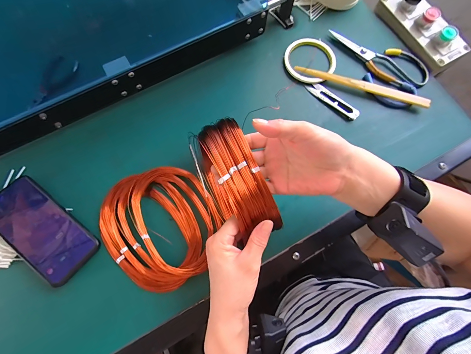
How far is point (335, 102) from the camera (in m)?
0.39
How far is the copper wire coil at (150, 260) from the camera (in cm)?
33.6
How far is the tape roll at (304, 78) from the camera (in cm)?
41.2
